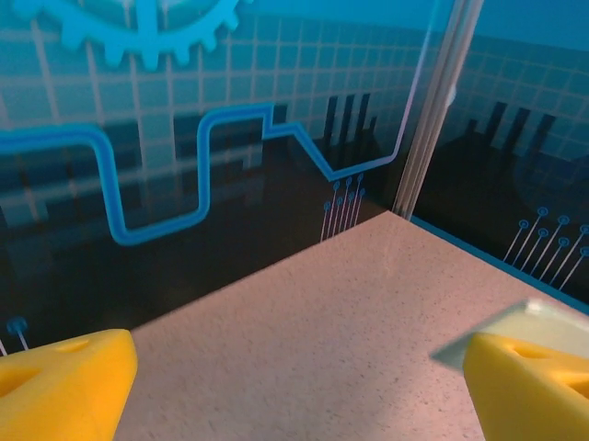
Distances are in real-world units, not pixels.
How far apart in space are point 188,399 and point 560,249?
0.711m

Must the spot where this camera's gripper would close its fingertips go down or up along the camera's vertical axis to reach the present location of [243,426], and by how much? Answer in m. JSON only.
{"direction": "down", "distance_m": 0.202}

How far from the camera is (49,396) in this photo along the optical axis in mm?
64

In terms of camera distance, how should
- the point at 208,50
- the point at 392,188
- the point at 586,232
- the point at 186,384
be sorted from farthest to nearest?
the point at 392,188
the point at 586,232
the point at 186,384
the point at 208,50

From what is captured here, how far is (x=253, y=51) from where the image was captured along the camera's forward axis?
43.9 cm

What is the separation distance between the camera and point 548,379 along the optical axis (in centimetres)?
6.6

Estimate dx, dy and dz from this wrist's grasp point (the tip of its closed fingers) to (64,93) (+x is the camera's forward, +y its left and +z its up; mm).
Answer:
(231, 211, 150)

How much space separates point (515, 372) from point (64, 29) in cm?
38.7

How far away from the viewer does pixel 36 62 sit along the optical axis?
301mm

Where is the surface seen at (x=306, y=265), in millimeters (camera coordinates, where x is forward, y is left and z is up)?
(671, -23, -84)

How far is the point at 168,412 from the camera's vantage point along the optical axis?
409 mm

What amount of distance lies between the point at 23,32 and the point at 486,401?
0.386m

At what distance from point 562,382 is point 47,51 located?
392mm

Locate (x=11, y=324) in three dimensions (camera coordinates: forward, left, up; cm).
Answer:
(38.0, 30.3, -11.2)

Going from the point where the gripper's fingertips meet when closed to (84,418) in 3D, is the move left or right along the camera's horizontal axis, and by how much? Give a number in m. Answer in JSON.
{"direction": "left", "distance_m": 0.045}

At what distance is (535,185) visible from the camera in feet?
2.260

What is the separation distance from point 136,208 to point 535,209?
0.717m

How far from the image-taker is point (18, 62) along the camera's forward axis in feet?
0.961

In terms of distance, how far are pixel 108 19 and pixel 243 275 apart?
41.0 centimetres

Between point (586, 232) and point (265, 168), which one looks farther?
point (586, 232)

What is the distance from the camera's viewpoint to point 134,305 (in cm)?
48.2

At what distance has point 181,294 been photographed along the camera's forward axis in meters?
0.533

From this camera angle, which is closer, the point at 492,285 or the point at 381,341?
the point at 381,341

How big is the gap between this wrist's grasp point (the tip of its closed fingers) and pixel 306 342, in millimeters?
449

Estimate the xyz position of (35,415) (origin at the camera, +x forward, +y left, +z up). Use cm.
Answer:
(6.1, 4.4, -3.4)

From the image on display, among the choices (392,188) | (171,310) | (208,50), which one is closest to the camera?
(208,50)

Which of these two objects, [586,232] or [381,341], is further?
[586,232]
